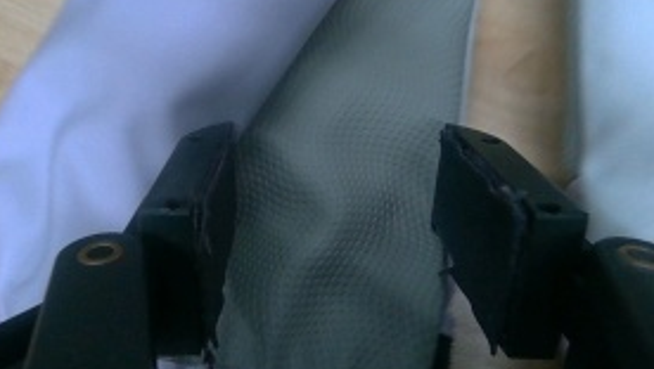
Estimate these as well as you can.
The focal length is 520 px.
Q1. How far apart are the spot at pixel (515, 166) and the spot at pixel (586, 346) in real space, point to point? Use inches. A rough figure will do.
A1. About 1 in, straight-line.

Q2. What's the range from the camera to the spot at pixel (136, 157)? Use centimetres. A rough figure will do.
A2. 8 cm, roughly.

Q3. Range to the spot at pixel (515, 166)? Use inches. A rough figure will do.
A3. The depth is 3 in.

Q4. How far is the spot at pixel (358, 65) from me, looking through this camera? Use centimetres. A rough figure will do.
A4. The camera is 10 cm from the spot at pixel (358, 65).

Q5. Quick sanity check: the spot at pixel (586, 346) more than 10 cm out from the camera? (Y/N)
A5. N

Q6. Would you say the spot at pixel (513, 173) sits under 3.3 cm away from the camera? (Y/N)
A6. N

